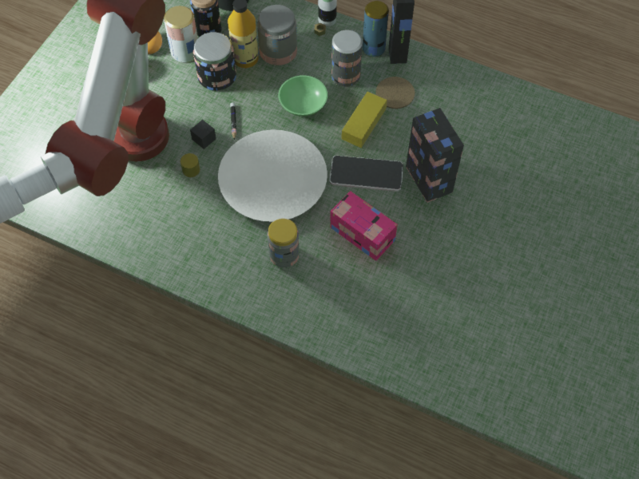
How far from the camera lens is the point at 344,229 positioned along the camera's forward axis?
1893mm

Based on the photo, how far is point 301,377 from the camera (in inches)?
95.04

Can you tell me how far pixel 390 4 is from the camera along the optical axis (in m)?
3.04

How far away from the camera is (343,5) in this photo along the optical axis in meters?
3.03

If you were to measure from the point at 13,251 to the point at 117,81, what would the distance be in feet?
3.53

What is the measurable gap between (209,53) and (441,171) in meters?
0.57

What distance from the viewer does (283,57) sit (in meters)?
2.12

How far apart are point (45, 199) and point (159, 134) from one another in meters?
0.28

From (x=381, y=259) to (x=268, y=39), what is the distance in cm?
56.2

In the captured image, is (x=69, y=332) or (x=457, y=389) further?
(x=69, y=332)

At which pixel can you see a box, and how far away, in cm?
(363,225), 186.0 cm

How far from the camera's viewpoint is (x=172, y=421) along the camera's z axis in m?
2.36

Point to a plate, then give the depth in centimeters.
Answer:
[272, 175], 199.3 centimeters

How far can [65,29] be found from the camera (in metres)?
2.19

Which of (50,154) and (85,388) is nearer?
(50,154)

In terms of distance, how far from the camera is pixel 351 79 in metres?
2.09

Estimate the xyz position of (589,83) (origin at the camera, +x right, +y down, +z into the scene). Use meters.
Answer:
(0.830, -0.481, 2.880)

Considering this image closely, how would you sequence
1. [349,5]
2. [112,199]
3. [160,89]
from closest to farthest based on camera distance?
[112,199] < [160,89] < [349,5]

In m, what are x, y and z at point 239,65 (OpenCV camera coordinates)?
(-0.183, -0.397, 2.138)
